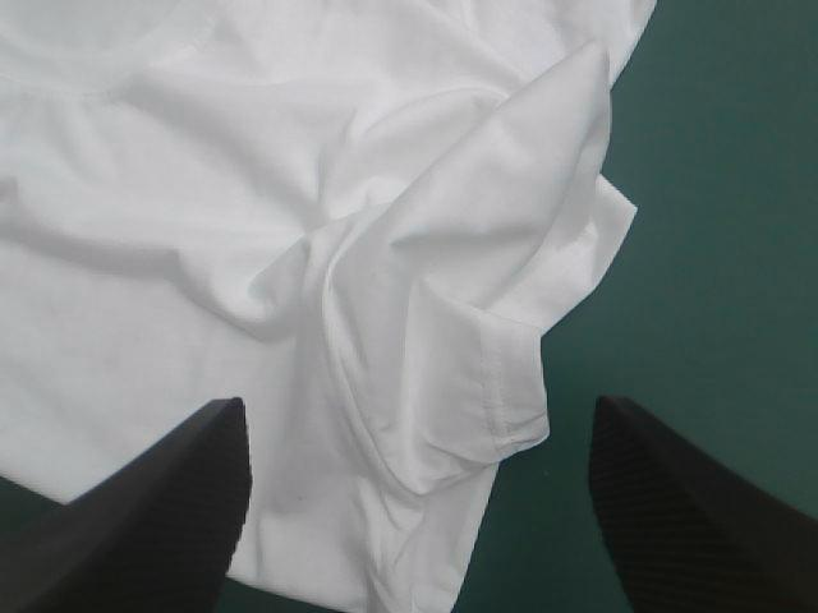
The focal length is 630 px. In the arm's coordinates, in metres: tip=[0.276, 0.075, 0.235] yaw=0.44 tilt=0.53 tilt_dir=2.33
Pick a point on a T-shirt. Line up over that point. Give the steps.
T-shirt: pixel (382, 280)
Going straight down, the gripper lands at: (467, 405)
Gap right in the picture: about -0.030 m
Gap up in the picture: about 0.045 m
Picture right, in the arm's axes = (cos(yaw), sin(yaw)) = (cos(0.44), sin(0.44)) = (0.905, 0.426)
Picture up, in the arm's axes = (-sin(yaw), cos(yaw)) = (-0.426, 0.905)
Move = gap right * picture right + gap up * picture up = -0.030 * (0.905, 0.426) + 0.045 * (-0.426, 0.905) = (-0.046, 0.028) m
New position = tip + move = (0.276, 0.075) + (-0.046, 0.028) = (0.230, 0.103) m
Distance to move = sqrt((-0.046)^2 + 0.028^2) = 0.054 m
Lined up before the move (within 0.02 m)? 0.054 >= 0.02, so no
